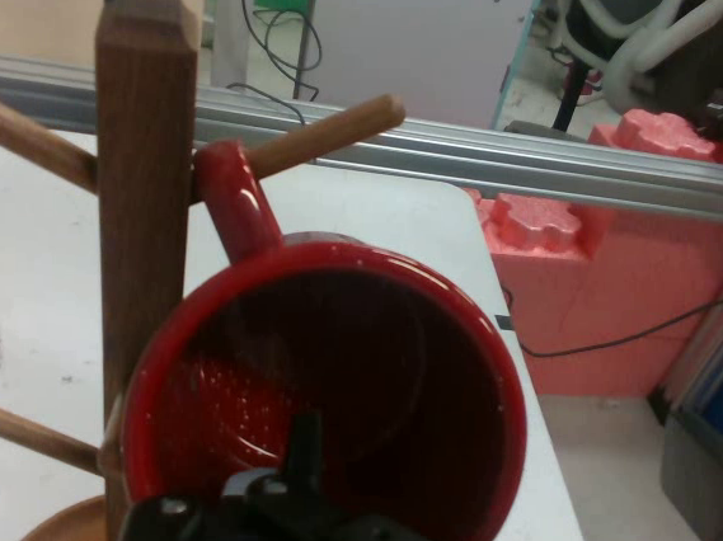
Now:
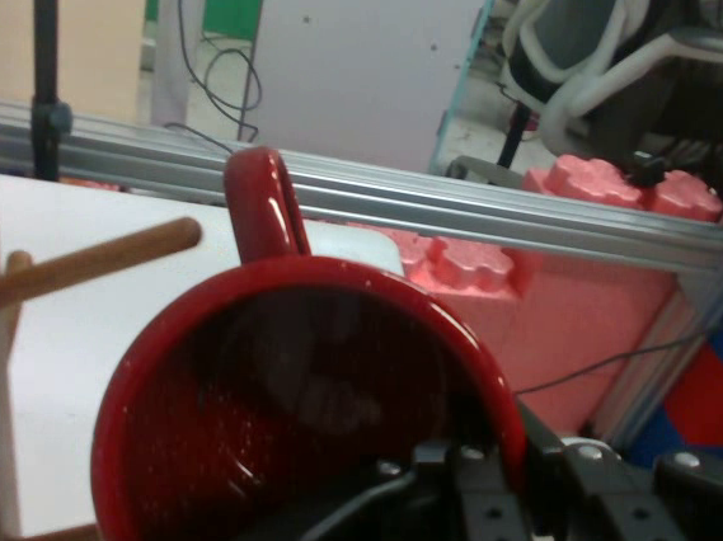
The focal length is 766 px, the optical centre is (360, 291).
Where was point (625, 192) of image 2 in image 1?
[699, 145]
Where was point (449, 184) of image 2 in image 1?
[516, 140]
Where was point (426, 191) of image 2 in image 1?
[493, 146]
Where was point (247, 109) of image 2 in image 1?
[307, 70]
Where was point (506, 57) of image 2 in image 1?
[561, 17]
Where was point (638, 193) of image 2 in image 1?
[712, 146]
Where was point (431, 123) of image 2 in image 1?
[494, 80]
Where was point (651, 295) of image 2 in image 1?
out of view
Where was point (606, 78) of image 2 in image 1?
[673, 30]
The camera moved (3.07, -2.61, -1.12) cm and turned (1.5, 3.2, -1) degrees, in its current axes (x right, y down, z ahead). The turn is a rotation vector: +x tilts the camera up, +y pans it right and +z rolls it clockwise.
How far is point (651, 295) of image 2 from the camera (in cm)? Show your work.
Match in image 1: out of view, so can't triangulate
Depth ~ 125.4 cm
